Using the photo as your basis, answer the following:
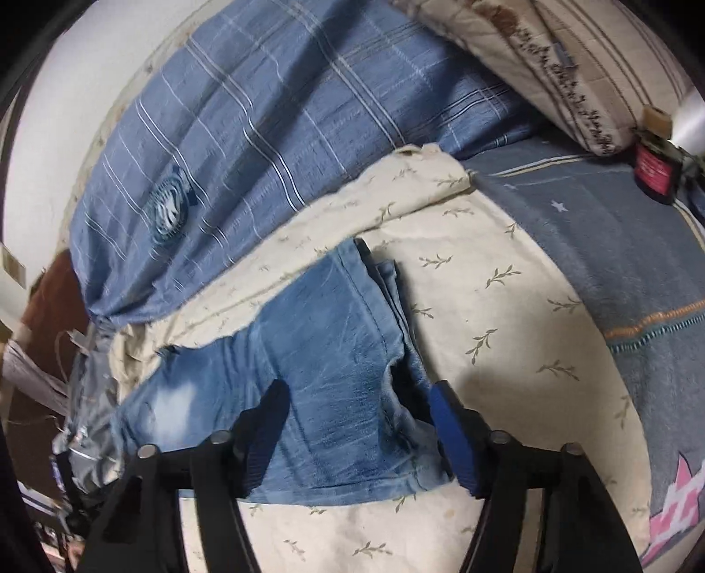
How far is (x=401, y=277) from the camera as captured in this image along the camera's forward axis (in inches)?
8.28

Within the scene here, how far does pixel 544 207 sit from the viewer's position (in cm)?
17.2

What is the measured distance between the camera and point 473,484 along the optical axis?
0.204ft

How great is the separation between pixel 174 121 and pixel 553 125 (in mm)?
600

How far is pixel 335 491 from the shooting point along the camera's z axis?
0.463ft

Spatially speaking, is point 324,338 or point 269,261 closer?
point 324,338

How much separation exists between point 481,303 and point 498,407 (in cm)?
6.9

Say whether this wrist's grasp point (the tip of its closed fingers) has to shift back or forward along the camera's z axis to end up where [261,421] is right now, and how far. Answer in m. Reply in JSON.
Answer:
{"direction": "back", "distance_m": 0.042}

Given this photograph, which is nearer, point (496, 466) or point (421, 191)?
point (496, 466)

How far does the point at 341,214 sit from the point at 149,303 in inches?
20.75

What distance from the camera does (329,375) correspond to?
182mm

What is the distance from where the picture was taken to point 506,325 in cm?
15.2

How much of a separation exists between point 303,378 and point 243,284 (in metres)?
0.22

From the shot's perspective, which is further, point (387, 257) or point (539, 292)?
point (387, 257)

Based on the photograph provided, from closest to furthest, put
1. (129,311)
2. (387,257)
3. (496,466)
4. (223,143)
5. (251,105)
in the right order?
1. (496,466)
2. (387,257)
3. (251,105)
4. (223,143)
5. (129,311)

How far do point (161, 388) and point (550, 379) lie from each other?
1.539 ft

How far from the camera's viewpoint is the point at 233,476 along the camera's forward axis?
6.3 centimetres

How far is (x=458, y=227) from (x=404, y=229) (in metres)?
0.05

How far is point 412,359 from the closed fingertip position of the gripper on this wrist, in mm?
39

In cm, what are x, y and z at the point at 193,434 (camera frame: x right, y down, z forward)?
(-18.5, 13.9, 24.2)

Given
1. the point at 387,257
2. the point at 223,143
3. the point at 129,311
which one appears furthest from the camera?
the point at 129,311

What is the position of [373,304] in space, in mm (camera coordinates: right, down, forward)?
(10, -4, 171)

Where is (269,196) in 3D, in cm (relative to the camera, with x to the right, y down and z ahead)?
(-12.7, -16.6, 35.4)

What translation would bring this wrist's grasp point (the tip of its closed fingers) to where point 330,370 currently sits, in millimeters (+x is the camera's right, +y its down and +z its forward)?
(-20, 4, 53)

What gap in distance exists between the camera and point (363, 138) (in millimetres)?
294

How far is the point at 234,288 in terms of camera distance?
365 millimetres

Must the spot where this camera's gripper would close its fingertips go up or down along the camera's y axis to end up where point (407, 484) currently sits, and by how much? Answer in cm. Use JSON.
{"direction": "down", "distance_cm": 5.7}
